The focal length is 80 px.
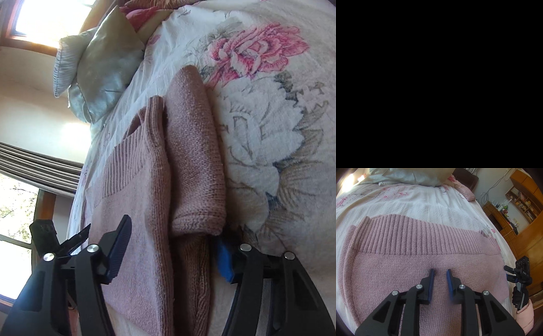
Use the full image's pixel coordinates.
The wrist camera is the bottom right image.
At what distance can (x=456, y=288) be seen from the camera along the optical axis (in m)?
0.079

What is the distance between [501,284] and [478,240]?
161 mm

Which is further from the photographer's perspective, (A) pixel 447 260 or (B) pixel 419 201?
(B) pixel 419 201

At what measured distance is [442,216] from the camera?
0.225 meters

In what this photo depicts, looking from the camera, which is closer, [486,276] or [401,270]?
[401,270]

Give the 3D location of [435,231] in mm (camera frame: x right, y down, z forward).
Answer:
(-9, -41, 146)

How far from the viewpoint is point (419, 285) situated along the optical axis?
3.05 inches

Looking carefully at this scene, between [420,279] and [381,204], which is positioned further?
[381,204]

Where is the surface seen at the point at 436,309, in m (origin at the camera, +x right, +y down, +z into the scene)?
(-0.005, 0.075, 0.087)

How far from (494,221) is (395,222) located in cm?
217.5

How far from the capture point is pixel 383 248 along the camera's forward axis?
0.096 m

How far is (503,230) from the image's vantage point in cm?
128.2

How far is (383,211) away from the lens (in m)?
0.151

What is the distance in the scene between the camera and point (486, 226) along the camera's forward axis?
0.421 meters

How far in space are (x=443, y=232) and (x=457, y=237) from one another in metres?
0.033

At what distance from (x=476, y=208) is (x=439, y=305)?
2.840ft

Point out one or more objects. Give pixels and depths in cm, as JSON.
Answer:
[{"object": "pink knitted sweater", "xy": [416, 258], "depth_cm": 11.2}, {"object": "floral bedspread", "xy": [426, 204], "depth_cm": 22.2}]

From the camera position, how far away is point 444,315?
3.35 inches
